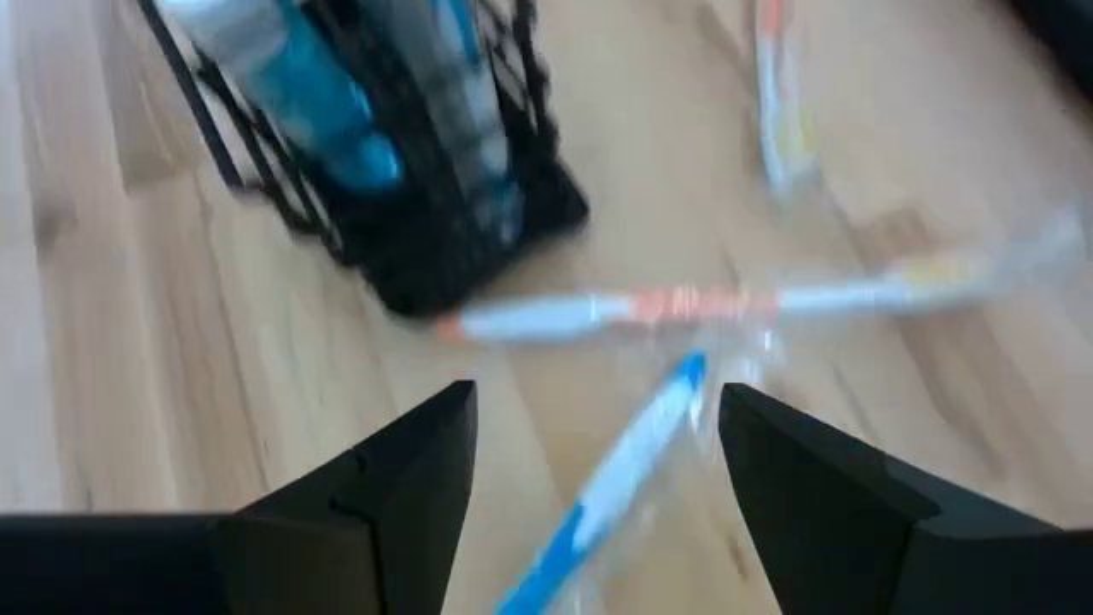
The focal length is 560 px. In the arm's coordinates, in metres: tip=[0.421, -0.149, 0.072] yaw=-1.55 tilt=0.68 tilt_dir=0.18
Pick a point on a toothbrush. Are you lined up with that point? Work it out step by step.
Toothbrush: pixel (627, 467)
Spot straight below the gripper: (609, 439)
Error right in the image ~ 0.006 m
Error up in the image ~ -0.009 m
Image right, in the arm's axes = (cos(yaw), sin(yaw)) = (cos(-1.55), sin(-1.55)) = (0.021, -1.000)
Image up, in the arm's axes = (-sin(yaw), cos(yaw)) = (1.000, 0.021)
Move = error right * image right + error up * image up = 0.006 * (0.021, -1.000) + (-0.009) * (1.000, 0.021) = (-0.009, -0.006) m
New position = tip + move = (0.421, -0.149) + (-0.009, -0.006) = (0.412, -0.155) m
Length of the move = sqrt((-0.009)**2 + (-0.006)**2) = 0.011 m
Lined up (within 0.02 m)? 0.011 < 0.02, so yes
